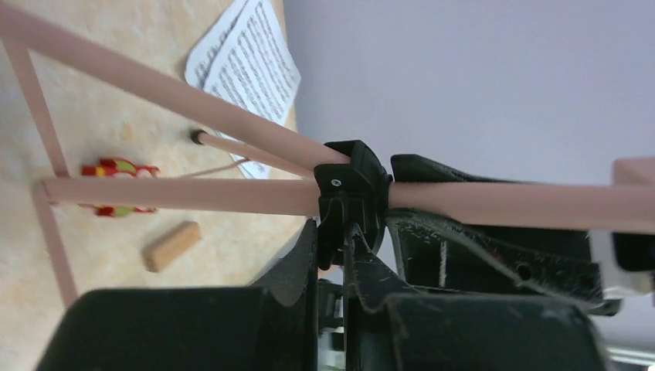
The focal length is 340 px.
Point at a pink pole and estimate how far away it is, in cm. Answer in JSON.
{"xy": [285, 197], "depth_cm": 17.5}
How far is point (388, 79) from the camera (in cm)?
70.8
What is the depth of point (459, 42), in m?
0.65
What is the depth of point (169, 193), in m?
0.19
